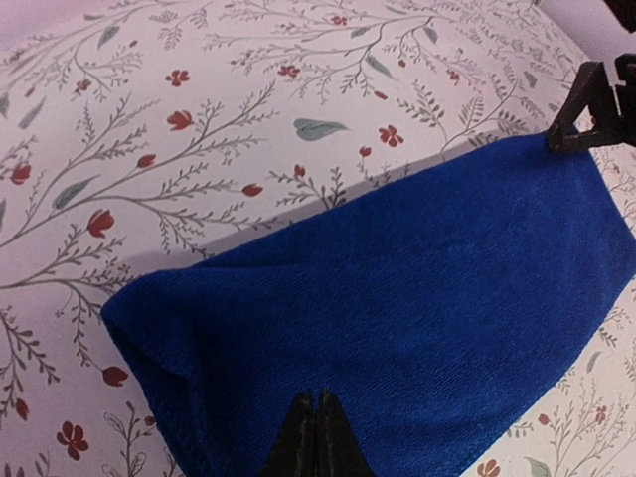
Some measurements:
Looking at this photo, what's the depth of point [370, 369]?
132 millimetres
How far off is point [321, 205] from point [256, 280]?
55 millimetres
Please report the distance between the lens and point [256, 280].
137 millimetres
